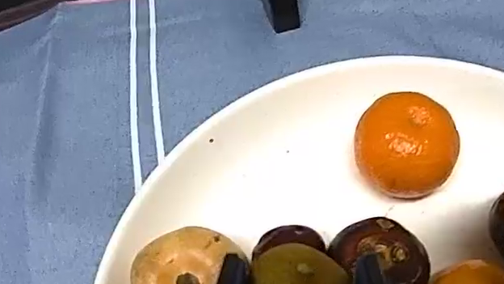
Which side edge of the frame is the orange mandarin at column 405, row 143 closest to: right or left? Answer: Right.
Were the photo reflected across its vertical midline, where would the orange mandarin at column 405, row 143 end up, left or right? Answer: Left.
